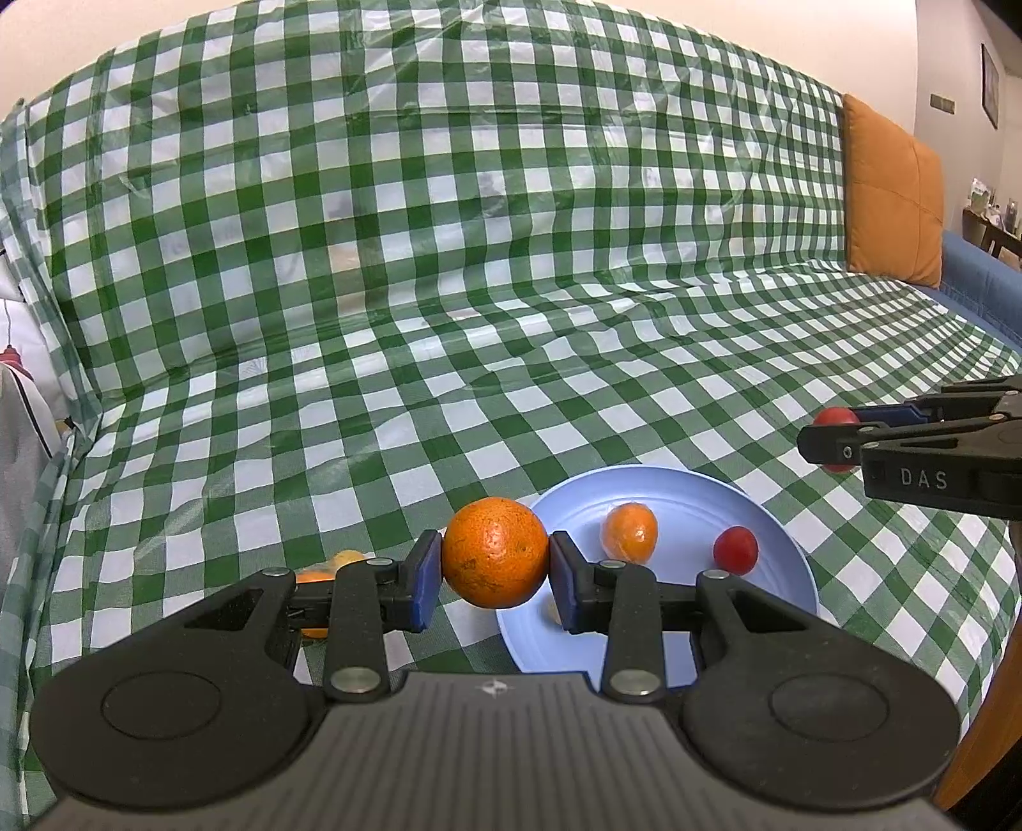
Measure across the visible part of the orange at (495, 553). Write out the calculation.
Physical size ≈ 3.5 cm
Edge pixels: (495, 497), (495, 608)
Apparent size = 608 - 497 = 111 px
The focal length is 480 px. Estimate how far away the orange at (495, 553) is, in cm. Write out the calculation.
Depth = focal length · physical size / apparent size = 480 · 3.5 / 111 = 15.1 cm
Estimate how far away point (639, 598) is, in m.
0.085
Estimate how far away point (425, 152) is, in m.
0.473
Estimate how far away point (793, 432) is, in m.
0.399
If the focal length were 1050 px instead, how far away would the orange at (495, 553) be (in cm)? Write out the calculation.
Depth = focal length · physical size / apparent size = 1050 · 3.5 / 111 = 33.1 cm
